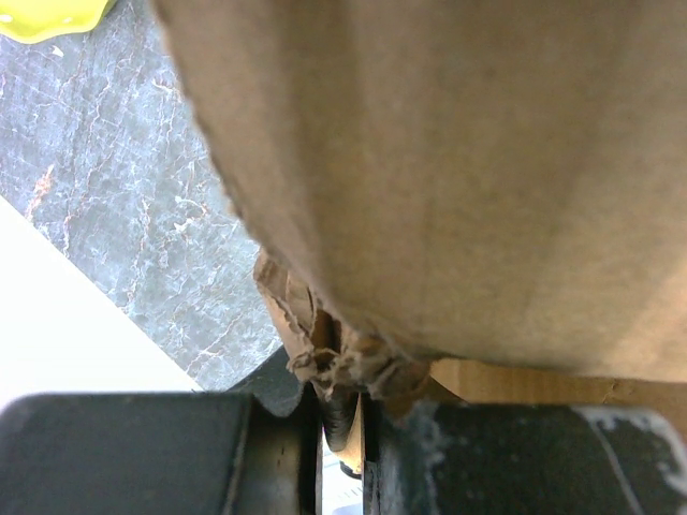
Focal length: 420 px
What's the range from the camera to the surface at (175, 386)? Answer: 45.6 cm.
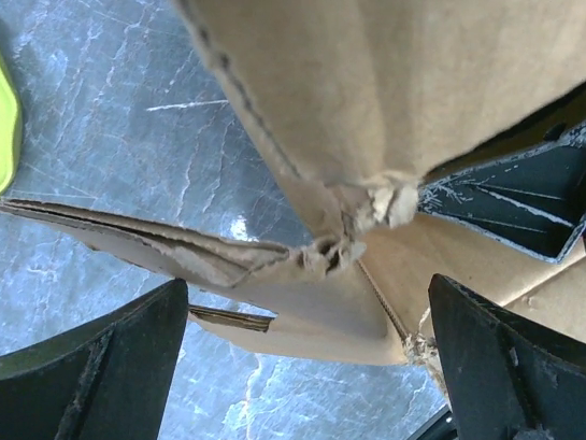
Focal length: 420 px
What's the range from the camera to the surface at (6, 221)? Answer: 32.2 cm.
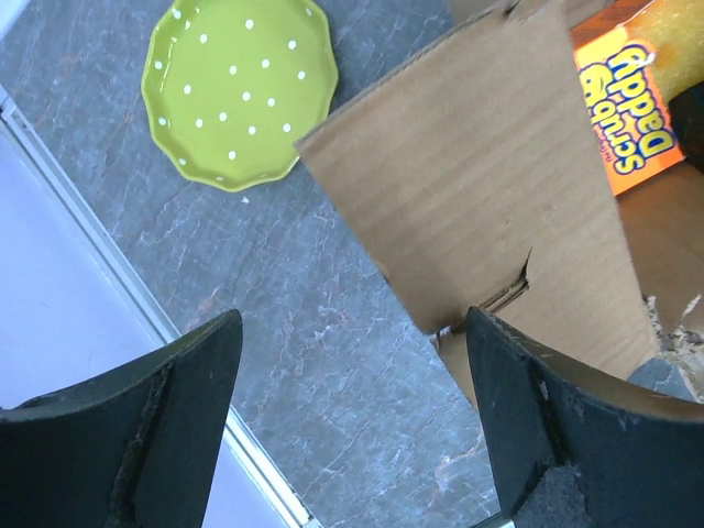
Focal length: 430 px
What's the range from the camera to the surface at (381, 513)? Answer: 41.3 cm.
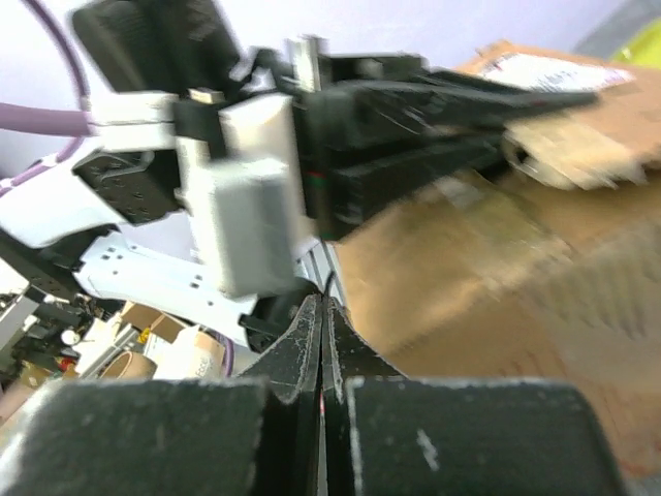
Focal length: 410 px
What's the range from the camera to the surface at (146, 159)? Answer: 24.1 cm.
